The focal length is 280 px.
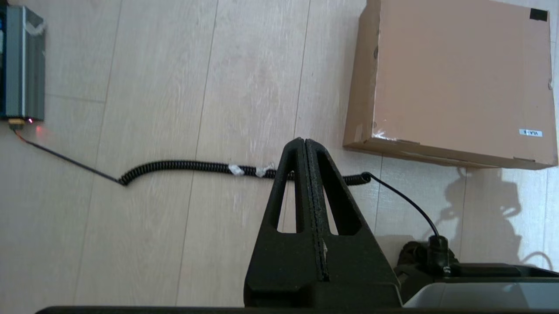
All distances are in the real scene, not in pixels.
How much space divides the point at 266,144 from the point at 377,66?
26.3cm

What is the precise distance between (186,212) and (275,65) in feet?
1.193

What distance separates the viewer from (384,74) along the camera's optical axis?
0.485m

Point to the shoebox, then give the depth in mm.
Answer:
(454, 78), 494 mm

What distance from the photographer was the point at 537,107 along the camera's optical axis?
494 millimetres

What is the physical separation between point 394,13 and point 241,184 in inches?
16.93

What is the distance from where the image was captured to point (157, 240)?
584 millimetres

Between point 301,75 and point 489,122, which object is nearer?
point 489,122

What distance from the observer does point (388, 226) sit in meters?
0.624

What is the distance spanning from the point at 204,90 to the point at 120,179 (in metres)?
0.252

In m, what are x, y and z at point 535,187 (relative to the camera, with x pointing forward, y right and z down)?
(0.653, 0.593, 0.066)

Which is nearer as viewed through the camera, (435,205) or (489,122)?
(489,122)

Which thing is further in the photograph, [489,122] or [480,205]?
[480,205]

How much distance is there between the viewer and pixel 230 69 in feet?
1.989

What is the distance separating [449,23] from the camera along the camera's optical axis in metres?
0.502

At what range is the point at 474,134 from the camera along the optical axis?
1.592 ft

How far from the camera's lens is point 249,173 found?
59.4 centimetres

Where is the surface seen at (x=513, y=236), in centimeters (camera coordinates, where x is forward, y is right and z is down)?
(64.6, 53.6, 17.6)
